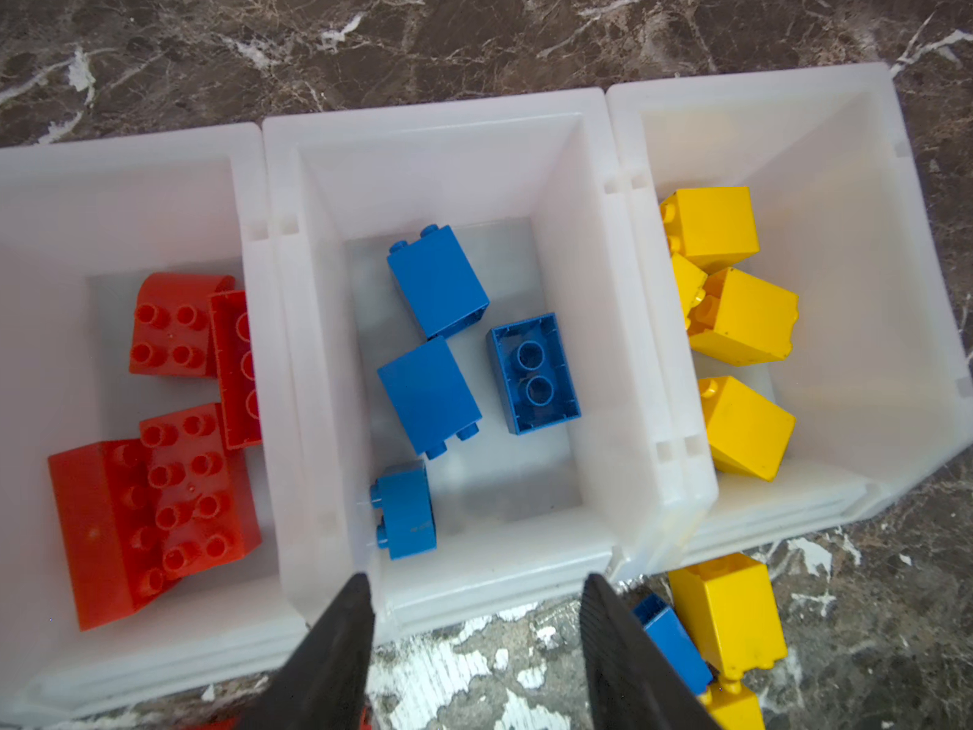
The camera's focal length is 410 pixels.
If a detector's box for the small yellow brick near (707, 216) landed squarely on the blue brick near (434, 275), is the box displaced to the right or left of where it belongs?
Left.
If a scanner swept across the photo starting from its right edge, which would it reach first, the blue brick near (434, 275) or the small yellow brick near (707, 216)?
The small yellow brick.
